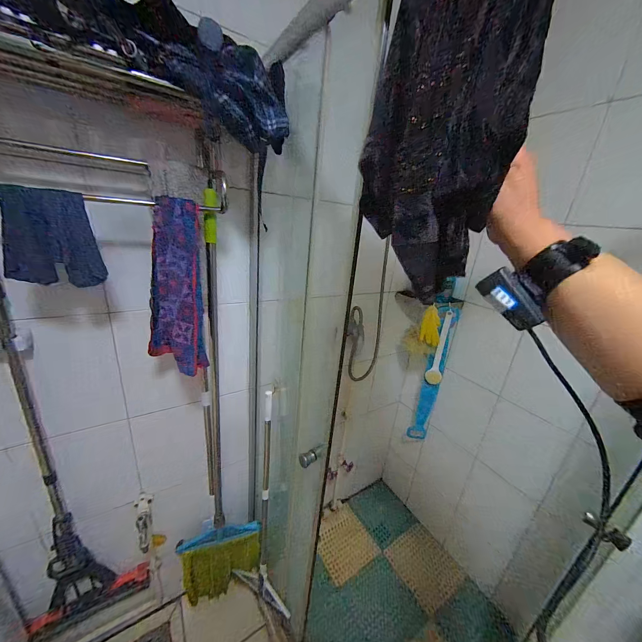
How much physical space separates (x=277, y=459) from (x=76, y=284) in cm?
73.7

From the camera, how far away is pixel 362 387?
1399 mm

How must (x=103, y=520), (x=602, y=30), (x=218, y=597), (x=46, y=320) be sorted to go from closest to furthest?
(x=46, y=320) → (x=602, y=30) → (x=103, y=520) → (x=218, y=597)

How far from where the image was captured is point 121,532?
0.976 meters

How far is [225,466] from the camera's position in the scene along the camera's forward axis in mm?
1113

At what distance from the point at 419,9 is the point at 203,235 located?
53.4 centimetres

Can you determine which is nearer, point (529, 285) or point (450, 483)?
point (529, 285)

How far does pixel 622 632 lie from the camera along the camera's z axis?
2.848ft

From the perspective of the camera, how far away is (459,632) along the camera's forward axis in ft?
3.928

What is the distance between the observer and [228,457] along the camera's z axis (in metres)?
1.115

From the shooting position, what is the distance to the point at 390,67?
0.989 feet

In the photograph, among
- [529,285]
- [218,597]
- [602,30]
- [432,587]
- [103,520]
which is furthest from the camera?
[432,587]

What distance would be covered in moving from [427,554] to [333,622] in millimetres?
538

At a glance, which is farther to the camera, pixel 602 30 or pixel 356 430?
pixel 356 430

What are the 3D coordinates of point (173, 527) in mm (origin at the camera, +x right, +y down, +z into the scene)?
(-577, 808, 1069)

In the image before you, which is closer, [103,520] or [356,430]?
[103,520]

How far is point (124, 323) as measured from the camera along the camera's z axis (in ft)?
2.432

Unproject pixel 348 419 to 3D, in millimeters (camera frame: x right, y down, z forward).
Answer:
(140, 499, 1390)

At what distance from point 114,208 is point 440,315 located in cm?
117.4

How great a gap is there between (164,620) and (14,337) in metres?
1.227

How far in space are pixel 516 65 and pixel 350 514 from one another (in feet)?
5.902

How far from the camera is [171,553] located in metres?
1.068

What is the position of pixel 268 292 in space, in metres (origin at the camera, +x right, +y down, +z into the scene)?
(-0.170, -0.092, 0.882)
